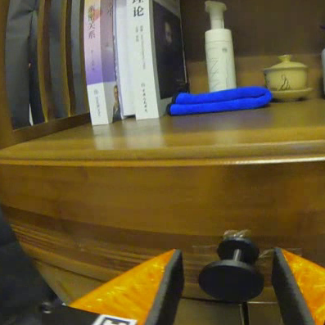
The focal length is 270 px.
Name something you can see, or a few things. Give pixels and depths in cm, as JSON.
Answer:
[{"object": "drawer knob", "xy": [232, 270], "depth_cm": 12.6}]

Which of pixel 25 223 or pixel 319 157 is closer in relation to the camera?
pixel 319 157

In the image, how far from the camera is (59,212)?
0.23 metres

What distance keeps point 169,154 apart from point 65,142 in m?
0.14

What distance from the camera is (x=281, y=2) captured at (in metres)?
0.37

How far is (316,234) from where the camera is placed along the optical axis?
5.86 inches

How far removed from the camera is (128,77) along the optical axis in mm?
356

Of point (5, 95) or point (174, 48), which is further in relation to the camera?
point (174, 48)

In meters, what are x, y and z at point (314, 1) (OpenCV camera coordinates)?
(0.256, -0.344, 0.347)

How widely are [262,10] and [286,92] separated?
0.693 feet

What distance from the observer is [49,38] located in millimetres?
321

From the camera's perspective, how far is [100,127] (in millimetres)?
339

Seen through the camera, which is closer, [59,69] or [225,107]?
[225,107]

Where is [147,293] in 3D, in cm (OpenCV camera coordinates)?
(-1.0, 6.4, 10.4)

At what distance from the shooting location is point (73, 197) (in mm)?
217

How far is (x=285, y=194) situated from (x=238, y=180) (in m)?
0.03

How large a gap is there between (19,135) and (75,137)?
0.268ft

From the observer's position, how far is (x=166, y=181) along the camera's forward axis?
0.18 m
